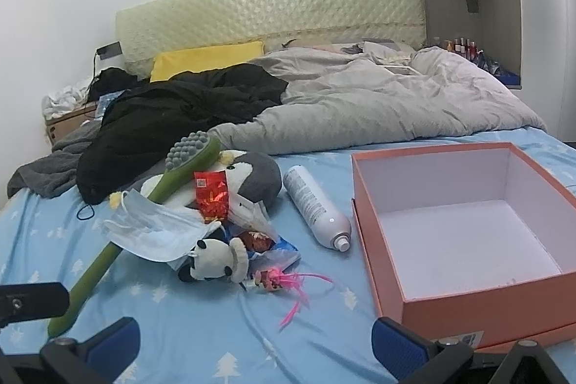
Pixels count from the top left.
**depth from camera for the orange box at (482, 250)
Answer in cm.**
48.0

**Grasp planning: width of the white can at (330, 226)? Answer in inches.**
2.0

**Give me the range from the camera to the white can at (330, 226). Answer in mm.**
539

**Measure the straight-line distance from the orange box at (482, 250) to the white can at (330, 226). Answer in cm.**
24.6

